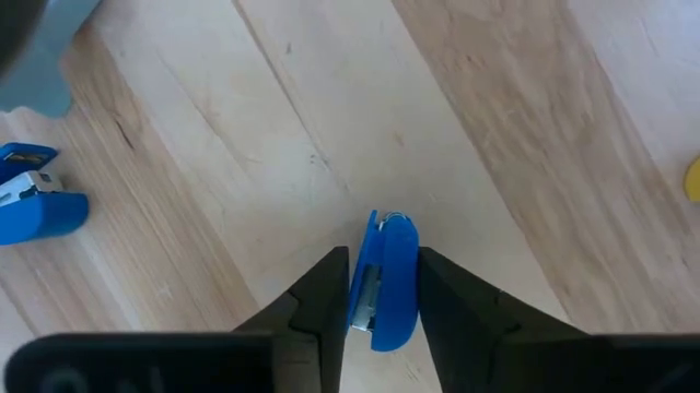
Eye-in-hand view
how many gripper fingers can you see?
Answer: Two gripper fingers are visible.
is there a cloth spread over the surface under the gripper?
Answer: No, the surface is bare wood or wood-look.
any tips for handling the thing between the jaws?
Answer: Grip it lightly by its sides so it doesn't get squeezed shut or slip out.
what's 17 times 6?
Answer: 102
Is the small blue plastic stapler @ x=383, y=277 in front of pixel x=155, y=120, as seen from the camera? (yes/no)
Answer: yes
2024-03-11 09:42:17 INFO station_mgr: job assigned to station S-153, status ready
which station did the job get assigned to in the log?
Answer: Station S-153
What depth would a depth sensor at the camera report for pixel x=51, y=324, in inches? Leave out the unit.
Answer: 4.8
